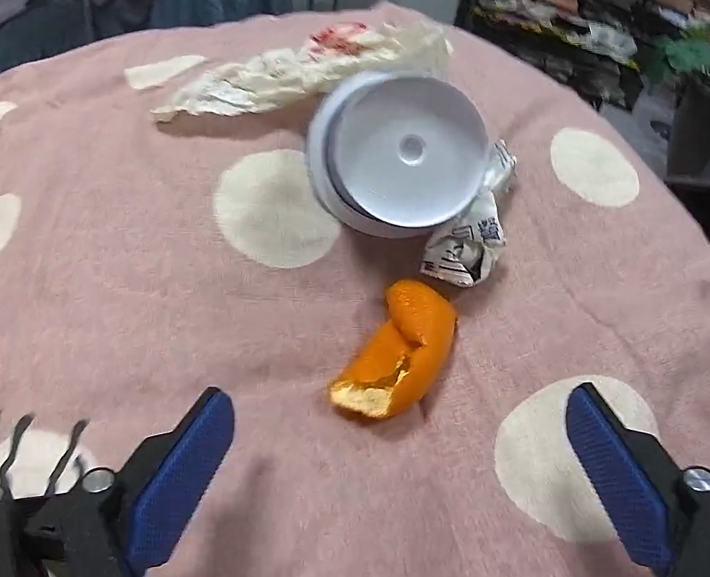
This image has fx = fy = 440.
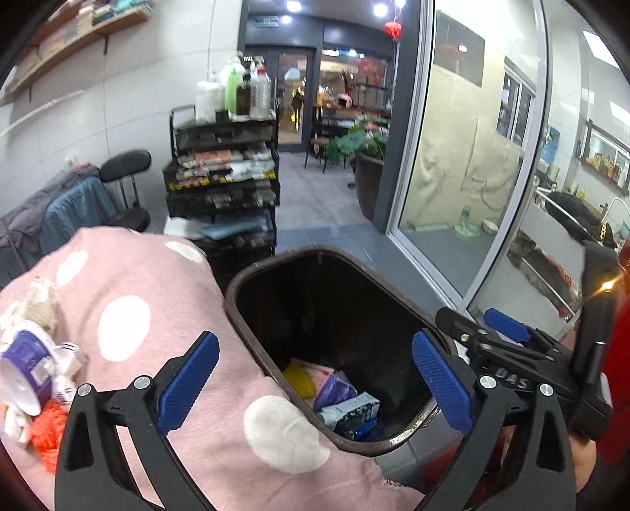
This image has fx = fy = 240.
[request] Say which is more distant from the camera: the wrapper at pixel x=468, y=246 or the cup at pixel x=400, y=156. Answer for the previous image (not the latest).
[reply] It's the wrapper.
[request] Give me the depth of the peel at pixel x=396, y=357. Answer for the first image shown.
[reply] The peel at pixel x=396, y=357 sits about 172 mm away.
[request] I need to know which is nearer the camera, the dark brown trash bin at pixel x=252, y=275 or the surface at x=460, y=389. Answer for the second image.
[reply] Looks like the surface at x=460, y=389.
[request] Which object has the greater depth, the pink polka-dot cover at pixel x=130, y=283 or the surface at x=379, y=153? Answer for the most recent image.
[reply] Probably the surface at x=379, y=153.
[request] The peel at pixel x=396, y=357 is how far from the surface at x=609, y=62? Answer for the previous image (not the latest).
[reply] About 713 mm.
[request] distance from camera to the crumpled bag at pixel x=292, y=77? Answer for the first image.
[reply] That's 230 mm.
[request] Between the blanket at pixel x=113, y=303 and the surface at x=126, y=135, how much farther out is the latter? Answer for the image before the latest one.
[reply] 70 mm.
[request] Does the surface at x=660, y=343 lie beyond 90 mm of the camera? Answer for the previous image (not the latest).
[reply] yes
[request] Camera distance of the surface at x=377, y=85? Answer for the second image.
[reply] Approximately 3467 mm.
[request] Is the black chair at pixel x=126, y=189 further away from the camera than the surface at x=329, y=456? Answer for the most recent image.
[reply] yes
